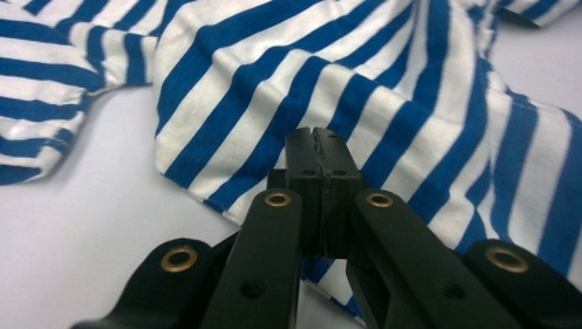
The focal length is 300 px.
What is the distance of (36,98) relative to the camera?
4.61 inches

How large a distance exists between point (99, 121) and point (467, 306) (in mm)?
130

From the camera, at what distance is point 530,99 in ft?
0.44

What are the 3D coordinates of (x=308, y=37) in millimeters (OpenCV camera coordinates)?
(8, -60, 140)

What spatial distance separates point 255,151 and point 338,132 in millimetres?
32

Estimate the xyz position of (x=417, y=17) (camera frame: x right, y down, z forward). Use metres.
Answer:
(0.060, -0.070, 0.140)

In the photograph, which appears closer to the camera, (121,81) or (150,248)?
(150,248)

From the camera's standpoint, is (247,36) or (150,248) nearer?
(150,248)

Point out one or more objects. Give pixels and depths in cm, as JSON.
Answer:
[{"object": "striped cloth", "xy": [412, 103], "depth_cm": 11.4}]

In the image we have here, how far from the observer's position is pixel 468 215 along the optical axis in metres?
0.10

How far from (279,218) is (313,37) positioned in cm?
10.4

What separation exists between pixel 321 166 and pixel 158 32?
0.11 m

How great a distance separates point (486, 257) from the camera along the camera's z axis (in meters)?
0.06

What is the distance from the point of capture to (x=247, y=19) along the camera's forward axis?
137 mm

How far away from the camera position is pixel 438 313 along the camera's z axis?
4.6cm

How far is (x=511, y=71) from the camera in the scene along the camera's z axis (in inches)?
5.59

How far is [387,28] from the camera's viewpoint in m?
0.14
